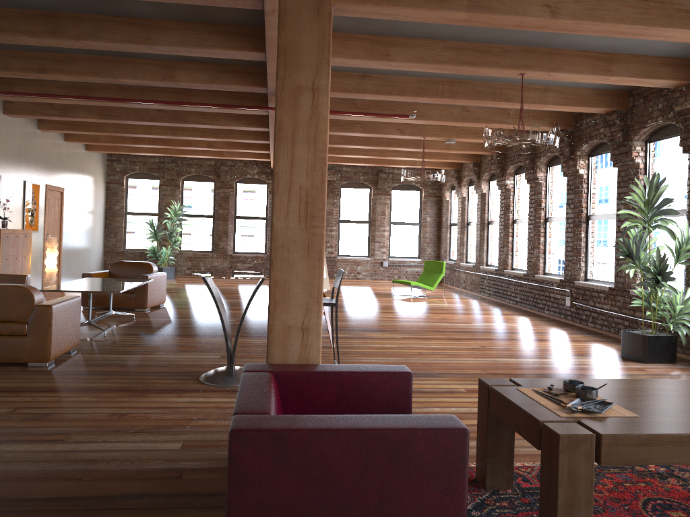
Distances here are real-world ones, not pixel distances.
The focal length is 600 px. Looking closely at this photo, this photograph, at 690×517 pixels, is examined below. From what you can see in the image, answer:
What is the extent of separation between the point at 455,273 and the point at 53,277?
31.4 ft

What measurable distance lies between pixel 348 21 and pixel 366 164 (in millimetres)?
9354

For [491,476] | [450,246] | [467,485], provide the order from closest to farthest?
[467,485], [491,476], [450,246]

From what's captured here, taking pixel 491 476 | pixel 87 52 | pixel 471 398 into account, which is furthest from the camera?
pixel 87 52

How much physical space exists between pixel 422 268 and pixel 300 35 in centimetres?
1441

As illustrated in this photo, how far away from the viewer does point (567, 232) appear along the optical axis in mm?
9772

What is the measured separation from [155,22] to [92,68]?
1797mm

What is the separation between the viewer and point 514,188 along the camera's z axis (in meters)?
12.4

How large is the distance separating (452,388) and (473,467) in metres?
1.85

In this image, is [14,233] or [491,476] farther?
[14,233]

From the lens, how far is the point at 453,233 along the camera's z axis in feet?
54.4

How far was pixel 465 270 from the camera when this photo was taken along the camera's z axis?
48.8ft

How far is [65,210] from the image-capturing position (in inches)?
515

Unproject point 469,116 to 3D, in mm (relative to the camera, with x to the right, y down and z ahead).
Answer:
(1965, -1807, 9386)

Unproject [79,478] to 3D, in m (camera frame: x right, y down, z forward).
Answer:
(-1.35, 1.26, 3.03)

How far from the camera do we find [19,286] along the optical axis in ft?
17.6

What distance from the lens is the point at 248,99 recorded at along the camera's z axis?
8.98m

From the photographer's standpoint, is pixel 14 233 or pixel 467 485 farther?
pixel 14 233

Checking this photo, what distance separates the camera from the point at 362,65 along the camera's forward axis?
6431 millimetres

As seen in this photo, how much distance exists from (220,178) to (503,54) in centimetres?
1129

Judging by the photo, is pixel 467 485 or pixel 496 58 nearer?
pixel 467 485

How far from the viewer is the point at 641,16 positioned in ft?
16.4

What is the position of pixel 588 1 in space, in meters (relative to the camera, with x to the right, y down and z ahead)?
(2.02, -1.91, 4.96)
